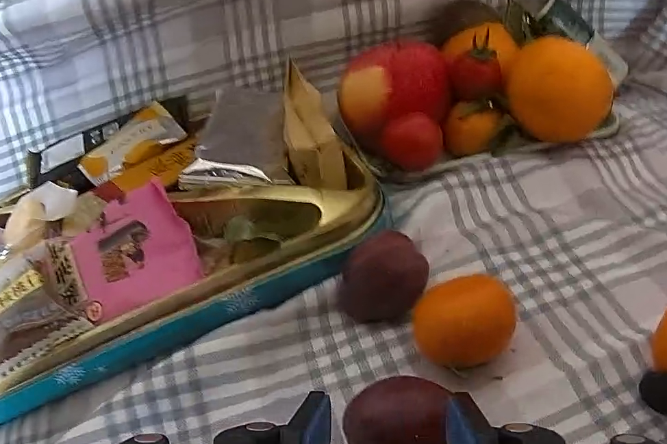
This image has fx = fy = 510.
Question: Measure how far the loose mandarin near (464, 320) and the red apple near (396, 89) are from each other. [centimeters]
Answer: 15.7 centimeters

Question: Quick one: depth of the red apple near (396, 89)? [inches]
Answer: 11.1 inches

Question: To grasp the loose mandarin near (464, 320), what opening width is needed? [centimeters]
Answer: 4.3 centimeters

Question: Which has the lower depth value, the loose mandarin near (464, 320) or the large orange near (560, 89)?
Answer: The loose mandarin

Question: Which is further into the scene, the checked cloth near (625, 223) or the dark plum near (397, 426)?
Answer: The checked cloth

